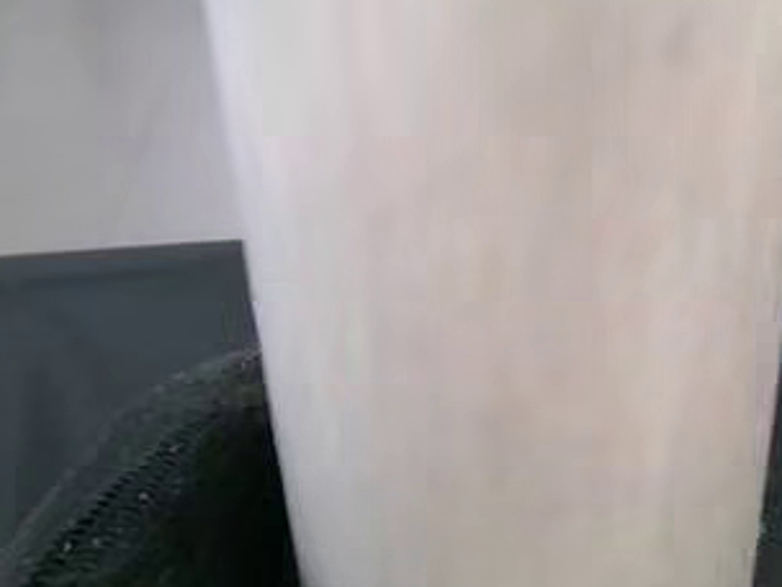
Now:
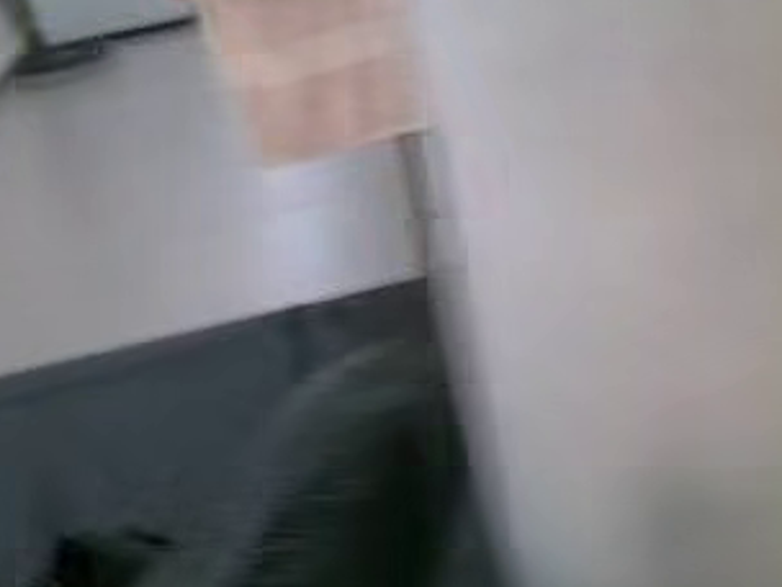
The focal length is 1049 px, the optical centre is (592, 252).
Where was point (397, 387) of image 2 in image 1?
on the gripper
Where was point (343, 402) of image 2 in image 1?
on the gripper
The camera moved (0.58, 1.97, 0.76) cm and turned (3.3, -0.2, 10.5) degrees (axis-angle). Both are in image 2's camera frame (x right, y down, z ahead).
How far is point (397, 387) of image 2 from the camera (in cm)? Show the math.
Match in image 1: it moves with the camera, so can't triangulate
Estimated depth ≈ 7.5 cm
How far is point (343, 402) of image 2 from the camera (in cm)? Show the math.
Match in image 1: it moves with the camera, so can't triangulate
Estimated depth ≈ 7.3 cm
